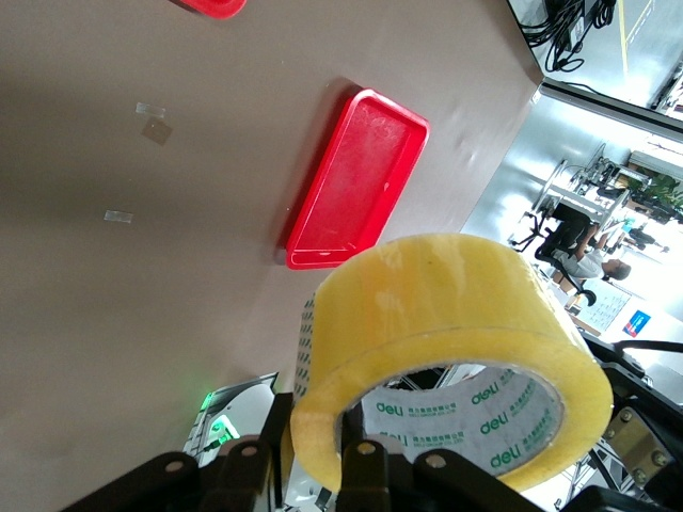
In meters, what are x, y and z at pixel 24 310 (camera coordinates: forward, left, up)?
(0.474, 0.371, -0.058)

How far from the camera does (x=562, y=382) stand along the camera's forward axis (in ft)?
0.426

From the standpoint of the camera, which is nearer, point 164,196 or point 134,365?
point 164,196

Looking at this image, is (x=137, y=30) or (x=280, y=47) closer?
(x=137, y=30)

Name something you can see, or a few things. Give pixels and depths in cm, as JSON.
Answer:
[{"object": "white core", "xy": [480, 411], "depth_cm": 19.0}]

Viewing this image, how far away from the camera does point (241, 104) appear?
539mm

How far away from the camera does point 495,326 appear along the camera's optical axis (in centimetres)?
11.7

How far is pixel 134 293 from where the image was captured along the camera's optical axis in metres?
0.575

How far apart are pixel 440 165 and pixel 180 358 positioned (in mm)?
741

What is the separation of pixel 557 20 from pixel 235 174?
941mm

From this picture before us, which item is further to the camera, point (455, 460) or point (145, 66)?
point (145, 66)

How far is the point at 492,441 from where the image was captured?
18.0cm

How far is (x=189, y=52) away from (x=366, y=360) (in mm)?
458

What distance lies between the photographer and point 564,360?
0.124 meters

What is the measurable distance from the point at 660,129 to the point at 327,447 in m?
1.327

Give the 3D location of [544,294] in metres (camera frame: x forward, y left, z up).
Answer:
(0.138, -0.067, -0.012)

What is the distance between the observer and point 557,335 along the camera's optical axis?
122 millimetres

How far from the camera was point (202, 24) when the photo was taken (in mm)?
449
